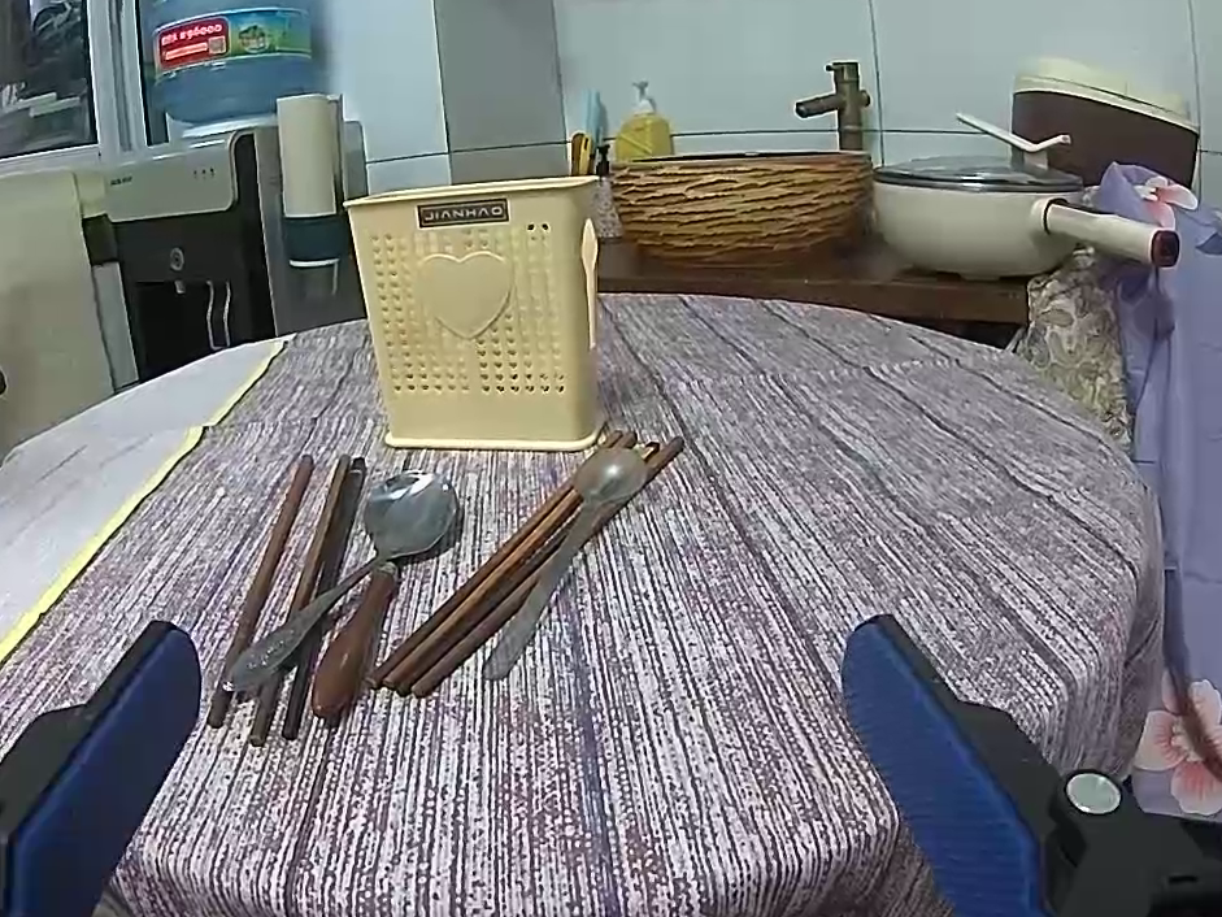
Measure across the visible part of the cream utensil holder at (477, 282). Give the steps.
Real span ~ 13.5 cm
Edges: (368, 317), (594, 313)
Apparent span = sqrt((594 - 368)**2 + (317 - 313)**2) = 226 px
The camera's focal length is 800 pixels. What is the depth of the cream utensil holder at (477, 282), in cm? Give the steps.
Distance = focal length * real span / apparent span = 800 * 13.5 / 226 = 47.8 cm
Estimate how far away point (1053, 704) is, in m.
0.209
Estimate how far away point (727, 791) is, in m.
0.204
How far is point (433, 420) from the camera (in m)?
0.488
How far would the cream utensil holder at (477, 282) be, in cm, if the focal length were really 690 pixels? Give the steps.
Distance = focal length * real span / apparent span = 690 * 13.5 / 226 = 41.2 cm
